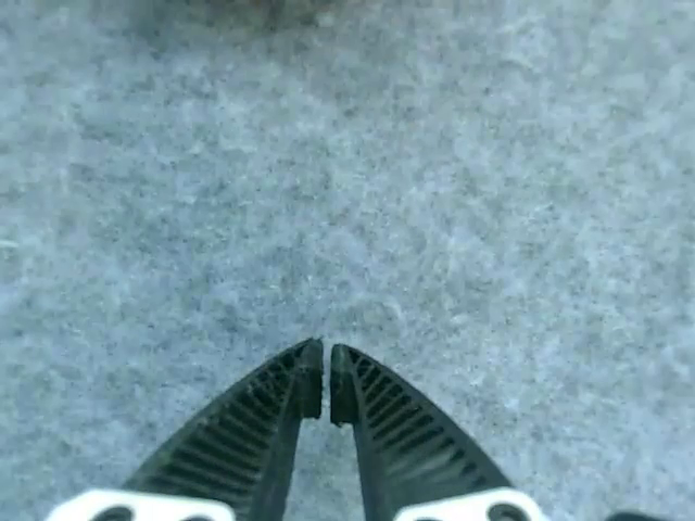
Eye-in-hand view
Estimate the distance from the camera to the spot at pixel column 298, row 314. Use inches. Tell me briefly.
Depth: 5.4 in.
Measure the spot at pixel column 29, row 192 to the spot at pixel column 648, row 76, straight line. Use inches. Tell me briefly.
Straight line: 7.3 in.
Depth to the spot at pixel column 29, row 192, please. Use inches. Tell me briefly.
5.7 in or so.
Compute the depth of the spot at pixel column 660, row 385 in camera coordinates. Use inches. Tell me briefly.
5.2 in, roughly.
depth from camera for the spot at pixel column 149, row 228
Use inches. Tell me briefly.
Looks like 5.6 in.
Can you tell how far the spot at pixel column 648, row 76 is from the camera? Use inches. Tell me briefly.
Its depth is about 5.7 in.
